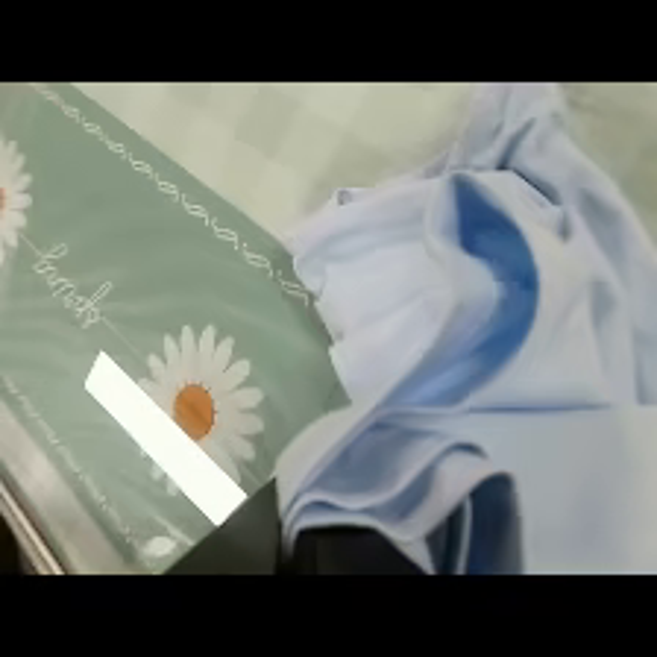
1. Who is nearer to the camera, pixel column 459, row 186 or pixel column 203, row 470?
pixel column 459, row 186
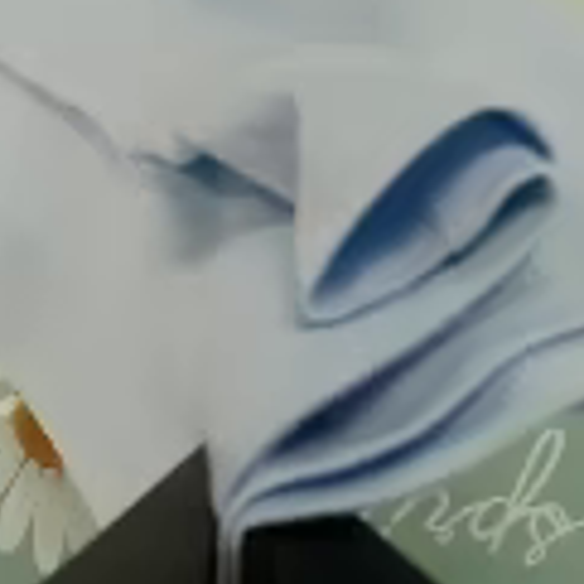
2. Who is nearer to the camera, pixel column 113, row 552 or pixel column 7, row 470?
pixel column 113, row 552
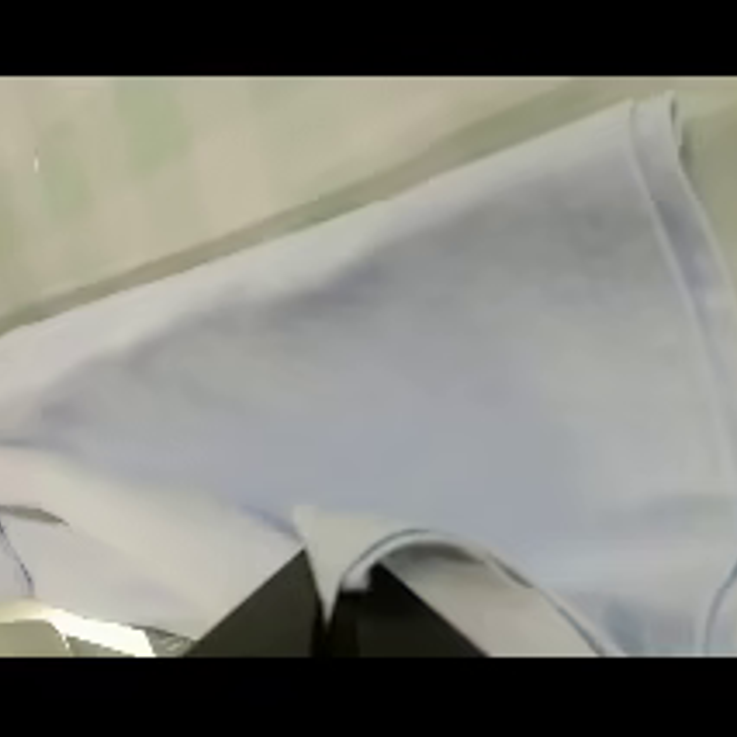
3. Who is nearer to the camera, pixel column 147, row 108 or pixel column 413, row 178?
pixel column 413, row 178
